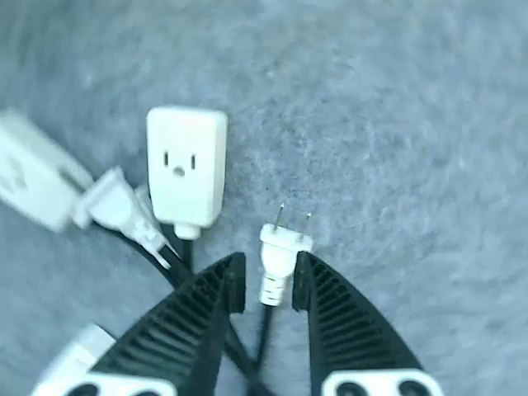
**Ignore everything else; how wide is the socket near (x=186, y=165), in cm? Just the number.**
3.2

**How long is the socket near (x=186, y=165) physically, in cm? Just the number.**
5.8

